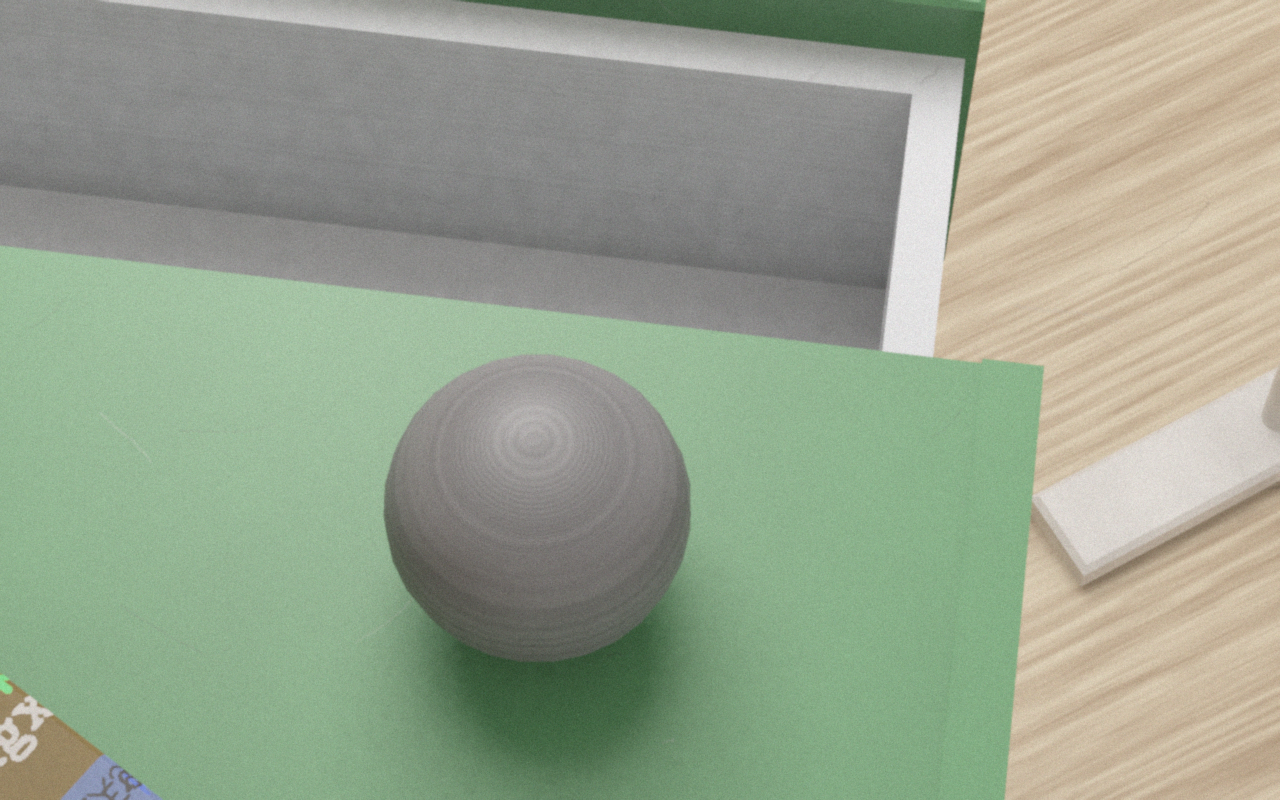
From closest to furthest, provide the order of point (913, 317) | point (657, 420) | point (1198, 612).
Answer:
point (657, 420), point (913, 317), point (1198, 612)

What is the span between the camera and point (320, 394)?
507 mm

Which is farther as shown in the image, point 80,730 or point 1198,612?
point 1198,612

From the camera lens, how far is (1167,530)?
1027 mm

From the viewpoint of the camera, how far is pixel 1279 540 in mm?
1037

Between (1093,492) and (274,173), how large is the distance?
468 mm

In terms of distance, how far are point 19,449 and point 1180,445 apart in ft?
1.945

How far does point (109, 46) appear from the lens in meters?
0.583

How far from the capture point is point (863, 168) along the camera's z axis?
0.586 meters

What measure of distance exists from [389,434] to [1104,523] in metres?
0.552

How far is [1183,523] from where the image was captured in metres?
1.029

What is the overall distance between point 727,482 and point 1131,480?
54.9 cm

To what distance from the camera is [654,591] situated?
467 millimetres

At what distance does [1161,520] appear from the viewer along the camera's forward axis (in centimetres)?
102.6

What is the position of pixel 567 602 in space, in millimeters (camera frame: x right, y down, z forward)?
(-10, 27, 458)

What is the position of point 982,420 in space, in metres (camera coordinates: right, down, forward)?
(0.051, 0.003, 0.505)

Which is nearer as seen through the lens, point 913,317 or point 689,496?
point 689,496
